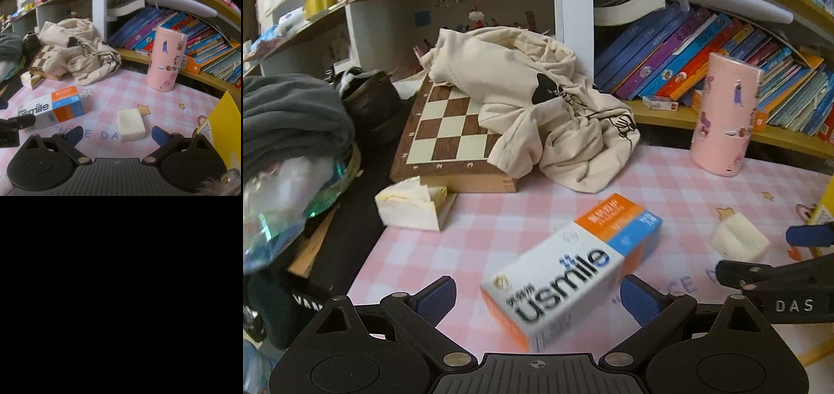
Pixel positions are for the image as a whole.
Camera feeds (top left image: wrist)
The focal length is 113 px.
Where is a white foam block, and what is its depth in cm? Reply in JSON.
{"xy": [130, 124], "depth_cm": 18.2}
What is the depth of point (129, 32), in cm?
35.9
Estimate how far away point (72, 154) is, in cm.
6.0
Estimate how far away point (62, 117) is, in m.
0.20
